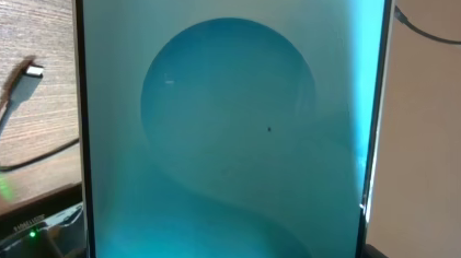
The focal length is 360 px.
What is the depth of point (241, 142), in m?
0.09
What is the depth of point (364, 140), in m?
0.09
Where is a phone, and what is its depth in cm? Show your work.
Position in the image: (233, 30)
Opposite edges: (81, 138), (376, 138)
Span in the image = 376 - 81 = 295 px
Real span: about 7.1 cm
Distance from the camera = focal length * real span / span in the image = 360 * 7.1 / 295 = 8.7 cm
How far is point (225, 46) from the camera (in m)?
0.08
